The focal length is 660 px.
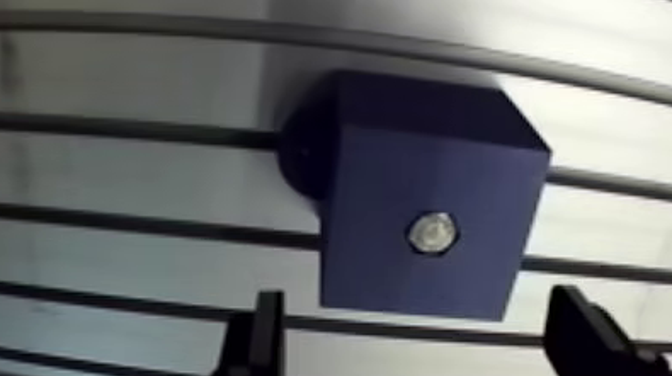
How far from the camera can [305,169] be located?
0.282 m

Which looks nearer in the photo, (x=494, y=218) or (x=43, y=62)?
(x=494, y=218)

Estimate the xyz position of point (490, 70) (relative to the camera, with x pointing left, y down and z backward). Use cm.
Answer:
(-6.8, -5.2, -28.0)

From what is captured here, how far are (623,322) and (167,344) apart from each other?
25.9cm

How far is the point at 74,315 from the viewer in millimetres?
336

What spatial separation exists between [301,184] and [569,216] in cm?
13.5

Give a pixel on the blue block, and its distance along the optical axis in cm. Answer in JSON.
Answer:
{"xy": [412, 167], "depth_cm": 22.3}

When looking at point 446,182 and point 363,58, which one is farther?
point 363,58

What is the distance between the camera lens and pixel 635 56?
0.900 ft

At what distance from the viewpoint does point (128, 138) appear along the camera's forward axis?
29.1cm

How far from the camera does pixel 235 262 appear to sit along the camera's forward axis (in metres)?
0.321

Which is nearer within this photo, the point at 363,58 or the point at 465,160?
the point at 465,160

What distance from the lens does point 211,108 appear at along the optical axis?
0.285 metres

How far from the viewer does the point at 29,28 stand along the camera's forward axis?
26.7 cm

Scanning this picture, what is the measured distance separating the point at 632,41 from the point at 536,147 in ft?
0.318

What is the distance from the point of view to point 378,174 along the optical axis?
0.224 meters

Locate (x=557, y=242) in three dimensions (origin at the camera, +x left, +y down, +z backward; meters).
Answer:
(-0.113, 0.026, -0.319)
